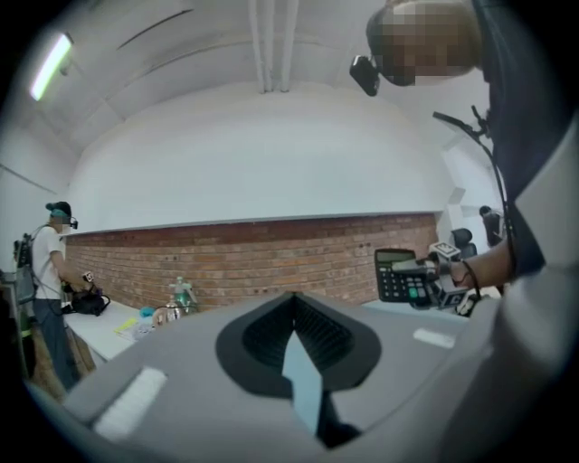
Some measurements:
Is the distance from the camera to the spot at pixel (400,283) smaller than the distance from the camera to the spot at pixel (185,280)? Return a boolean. True
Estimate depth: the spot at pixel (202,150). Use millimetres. The camera is 819 mm from the spot at pixel (202,150).
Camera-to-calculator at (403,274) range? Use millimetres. Estimated at 266 mm.
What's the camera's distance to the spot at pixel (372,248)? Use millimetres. About 950 mm.
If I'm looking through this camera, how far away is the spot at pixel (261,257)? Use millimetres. It's roughly 856 mm from the lens.
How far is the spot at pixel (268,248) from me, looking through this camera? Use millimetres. Around 872 mm.
